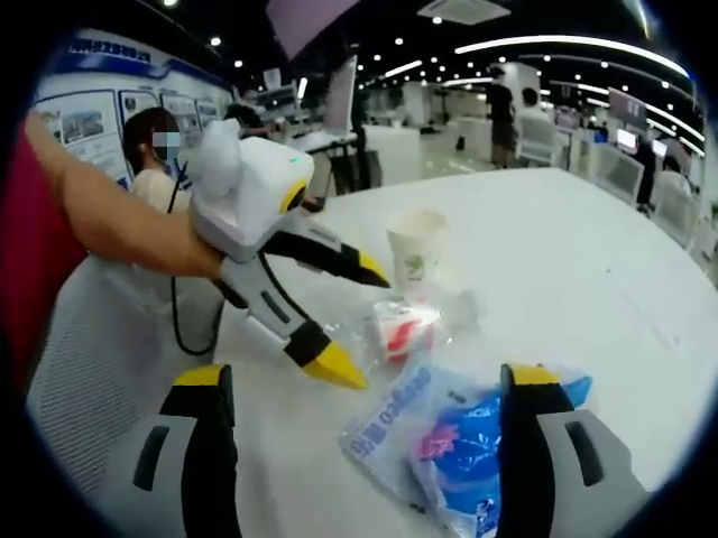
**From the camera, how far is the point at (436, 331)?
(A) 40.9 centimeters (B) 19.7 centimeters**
(B)

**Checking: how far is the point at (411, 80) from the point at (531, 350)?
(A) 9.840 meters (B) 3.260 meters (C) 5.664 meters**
(C)

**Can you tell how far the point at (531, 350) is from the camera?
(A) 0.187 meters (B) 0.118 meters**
(A)

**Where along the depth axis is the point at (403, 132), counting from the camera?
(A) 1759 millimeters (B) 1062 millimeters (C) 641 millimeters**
(A)

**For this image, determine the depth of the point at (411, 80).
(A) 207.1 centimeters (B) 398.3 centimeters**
(B)

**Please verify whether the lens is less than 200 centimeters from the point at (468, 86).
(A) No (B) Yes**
(A)

